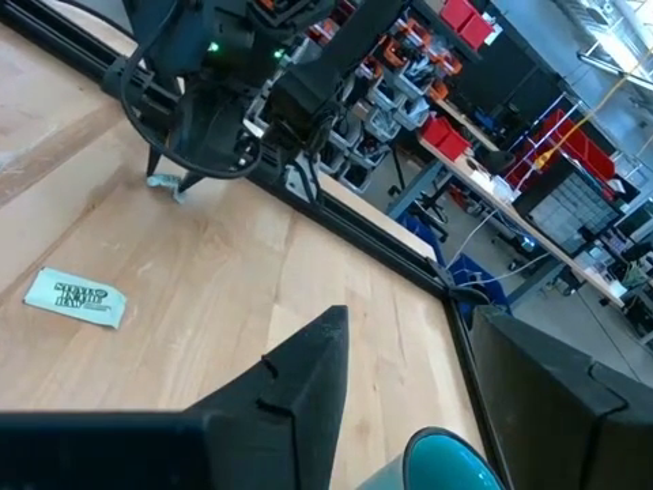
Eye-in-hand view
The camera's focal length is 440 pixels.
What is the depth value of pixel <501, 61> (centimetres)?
389.8 cm
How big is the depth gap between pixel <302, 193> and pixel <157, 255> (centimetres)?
23.1 cm
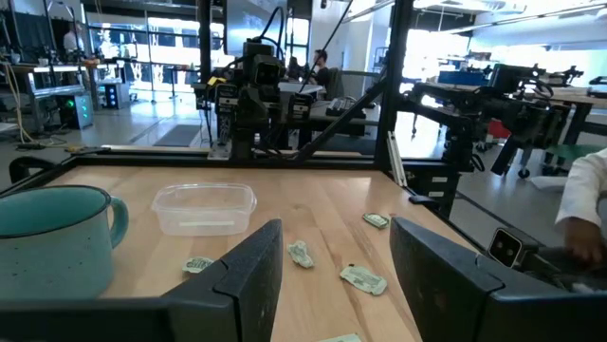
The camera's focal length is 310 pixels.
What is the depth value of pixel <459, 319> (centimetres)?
6.7 cm
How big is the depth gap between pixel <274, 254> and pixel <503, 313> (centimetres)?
3.4 cm
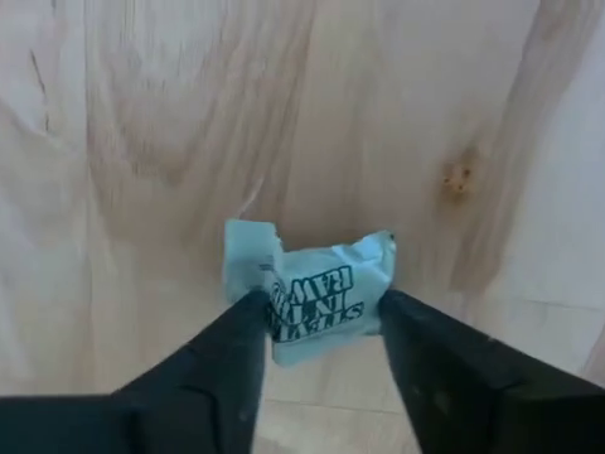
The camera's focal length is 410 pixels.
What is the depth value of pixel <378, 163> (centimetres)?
9.4 cm
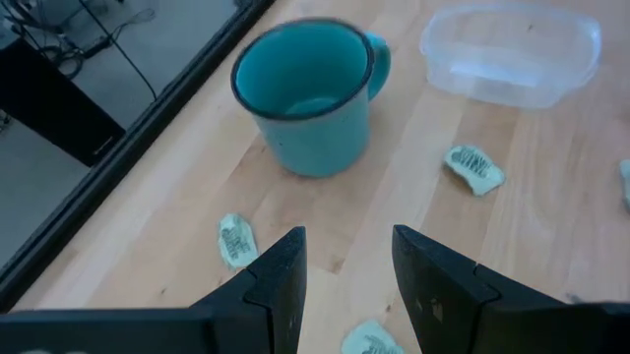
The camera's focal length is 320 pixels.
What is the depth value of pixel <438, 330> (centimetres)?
7.4 cm
